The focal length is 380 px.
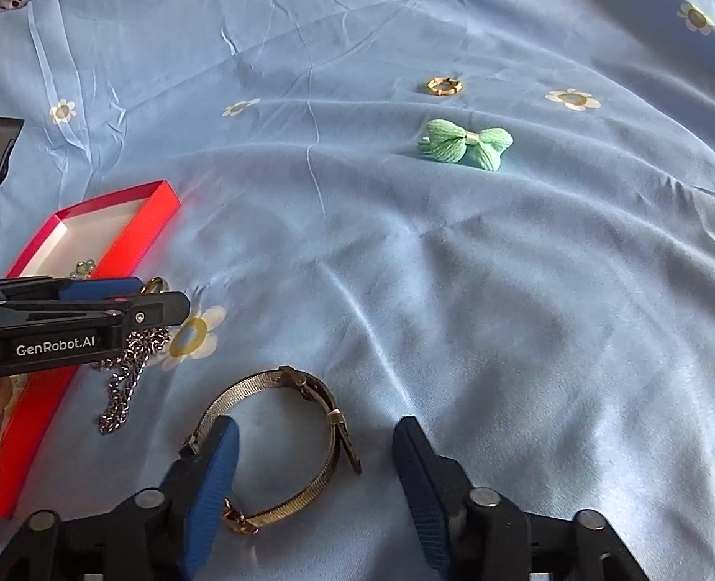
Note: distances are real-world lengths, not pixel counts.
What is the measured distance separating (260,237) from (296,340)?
87mm

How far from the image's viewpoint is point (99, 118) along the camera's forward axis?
0.432 meters

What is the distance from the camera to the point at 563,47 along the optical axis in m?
0.321

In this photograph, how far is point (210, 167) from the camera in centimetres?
28.8

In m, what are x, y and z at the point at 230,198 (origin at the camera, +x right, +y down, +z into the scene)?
(-0.091, -0.069, 0.263)

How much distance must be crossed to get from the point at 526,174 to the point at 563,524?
17.0 centimetres

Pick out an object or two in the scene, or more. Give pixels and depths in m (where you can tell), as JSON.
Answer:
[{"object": "small gold ring", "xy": [444, 86]}, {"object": "green bow", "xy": [466, 143], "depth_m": 0.187}, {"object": "mesh-band watch", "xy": [279, 447]}]

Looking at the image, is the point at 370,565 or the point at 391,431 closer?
the point at 370,565

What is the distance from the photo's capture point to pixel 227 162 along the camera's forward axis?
0.283 meters

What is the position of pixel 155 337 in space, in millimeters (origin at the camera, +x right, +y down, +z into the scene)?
(-114, 25, 195)

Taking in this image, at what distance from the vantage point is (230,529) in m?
0.105

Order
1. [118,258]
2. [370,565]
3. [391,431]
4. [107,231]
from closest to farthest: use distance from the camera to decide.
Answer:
[370,565] < [391,431] < [118,258] < [107,231]

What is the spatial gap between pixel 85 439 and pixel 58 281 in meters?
0.096

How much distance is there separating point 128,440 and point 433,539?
0.474 ft

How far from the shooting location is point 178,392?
6.29 inches

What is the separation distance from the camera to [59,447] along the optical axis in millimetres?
151

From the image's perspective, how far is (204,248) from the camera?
0.772ft

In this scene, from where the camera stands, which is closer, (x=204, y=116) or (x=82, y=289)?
(x=82, y=289)
